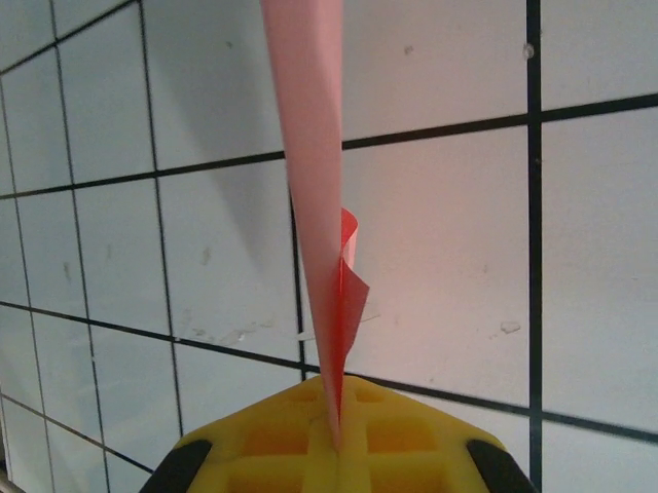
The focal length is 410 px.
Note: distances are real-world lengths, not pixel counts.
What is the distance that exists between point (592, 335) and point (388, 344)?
7.2 cm

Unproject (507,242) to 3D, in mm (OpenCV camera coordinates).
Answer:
(62, -2, 139)

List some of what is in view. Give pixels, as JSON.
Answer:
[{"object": "salmon-pink paper plane", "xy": [314, 154]}]

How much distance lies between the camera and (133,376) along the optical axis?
278 millimetres

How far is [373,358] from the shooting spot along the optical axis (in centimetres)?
17.2

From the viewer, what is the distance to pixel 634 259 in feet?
0.393

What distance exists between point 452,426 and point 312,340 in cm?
12.6

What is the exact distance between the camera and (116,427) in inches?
11.77

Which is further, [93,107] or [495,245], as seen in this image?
[93,107]

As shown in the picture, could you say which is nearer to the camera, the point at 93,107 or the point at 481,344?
the point at 481,344

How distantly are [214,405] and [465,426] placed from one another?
0.643ft

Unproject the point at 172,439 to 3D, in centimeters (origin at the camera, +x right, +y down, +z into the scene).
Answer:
(-10.0, 12.3, 26.1)

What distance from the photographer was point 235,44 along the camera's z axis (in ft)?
0.635

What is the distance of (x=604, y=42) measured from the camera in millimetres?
118

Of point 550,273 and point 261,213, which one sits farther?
point 261,213

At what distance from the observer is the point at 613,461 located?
0.423 feet

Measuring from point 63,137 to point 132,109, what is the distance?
0.290ft

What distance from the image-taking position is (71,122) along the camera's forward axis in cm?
28.4
